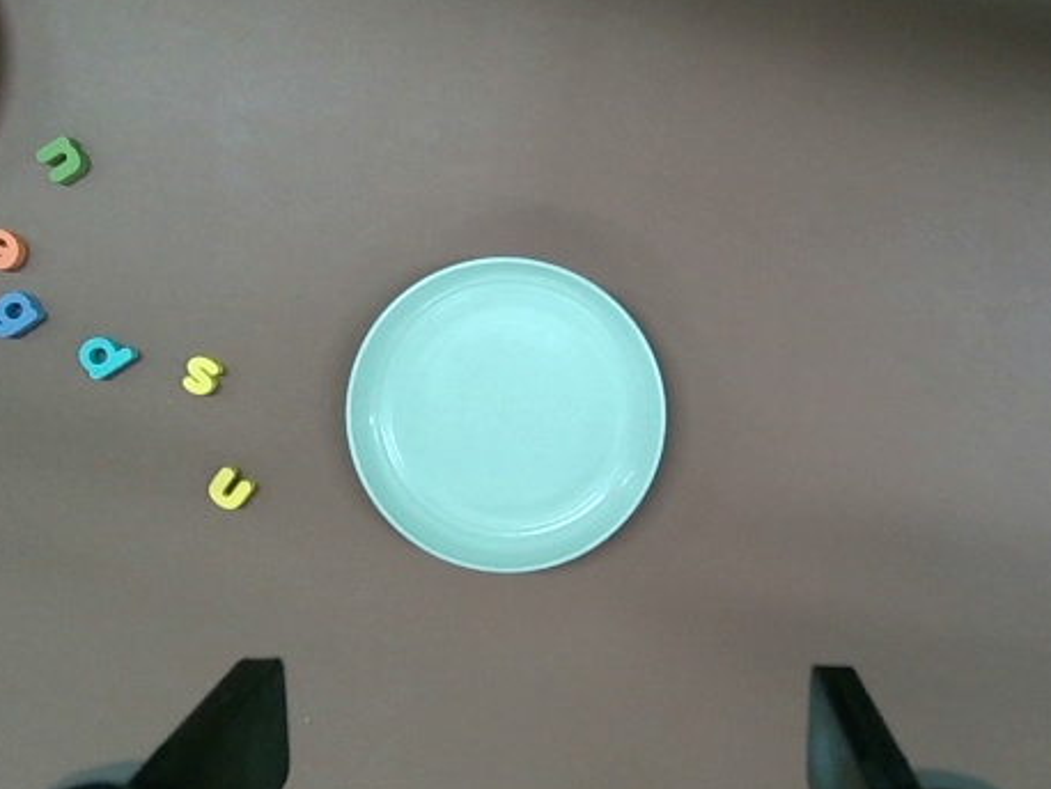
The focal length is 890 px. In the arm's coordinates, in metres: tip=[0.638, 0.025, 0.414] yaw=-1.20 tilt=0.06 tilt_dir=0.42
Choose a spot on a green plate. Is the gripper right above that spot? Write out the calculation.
Green plate: pixel (503, 386)
Going straight down, the gripper lands at: (593, 418)
Error right in the picture ~ -0.057 m
Error up in the picture ~ 0.021 m
Picture right, in the arm's axes = (cos(yaw), sin(yaw)) = (cos(-1.20), sin(-1.20)) = (0.362, -0.932)
Picture up, in the arm's axes = (-sin(yaw), cos(yaw)) = (0.932, 0.362)
Move = error right * picture right + error up * picture up = -0.057 * (0.362, -0.932) + 0.021 * (0.932, 0.362) = (-0.001, 0.061) m
New position = tip + move = (0.638, 0.025) + (-0.001, 0.061) = (0.637, 0.086) m
Length of the move = sqrt((-0.001)**2 + 0.061**2) = 0.061 m
Lined up (within 0.02 m)? 0.061 >= 0.02, so no
